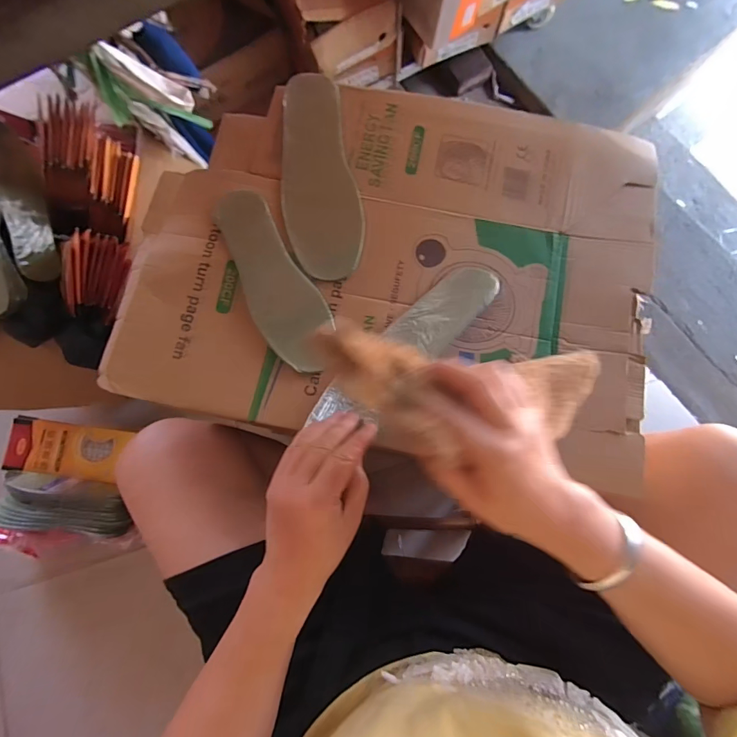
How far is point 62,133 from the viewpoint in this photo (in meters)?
0.57

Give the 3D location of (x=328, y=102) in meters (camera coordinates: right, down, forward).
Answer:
(-0.047, -0.313, 0.463)

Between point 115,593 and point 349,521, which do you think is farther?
point 115,593

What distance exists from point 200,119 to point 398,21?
492 millimetres

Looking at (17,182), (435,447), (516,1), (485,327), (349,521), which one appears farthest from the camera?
(516,1)

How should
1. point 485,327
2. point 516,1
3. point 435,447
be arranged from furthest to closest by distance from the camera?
point 516,1 → point 485,327 → point 435,447

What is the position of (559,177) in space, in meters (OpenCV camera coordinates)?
(0.219, -0.219, 0.451)

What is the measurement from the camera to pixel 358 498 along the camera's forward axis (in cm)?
31.8

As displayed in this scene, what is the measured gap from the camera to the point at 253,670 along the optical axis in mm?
295

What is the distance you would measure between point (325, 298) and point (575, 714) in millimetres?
381

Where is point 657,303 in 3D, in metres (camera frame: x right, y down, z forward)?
(0.721, -0.163, 0.982)

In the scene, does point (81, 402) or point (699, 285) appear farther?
point (699, 285)

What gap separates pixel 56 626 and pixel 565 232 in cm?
122.0

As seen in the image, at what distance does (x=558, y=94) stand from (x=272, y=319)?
1.06 m

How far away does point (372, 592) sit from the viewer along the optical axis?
44.6 cm

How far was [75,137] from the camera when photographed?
22.76 inches

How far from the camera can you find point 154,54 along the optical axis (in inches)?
21.33

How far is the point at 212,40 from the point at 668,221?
112.1 centimetres

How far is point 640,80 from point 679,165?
1.380 feet

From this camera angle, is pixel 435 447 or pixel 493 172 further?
pixel 493 172

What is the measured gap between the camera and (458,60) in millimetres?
1006

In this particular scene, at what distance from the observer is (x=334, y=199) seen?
0.44 m

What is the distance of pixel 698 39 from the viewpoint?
100.3 centimetres
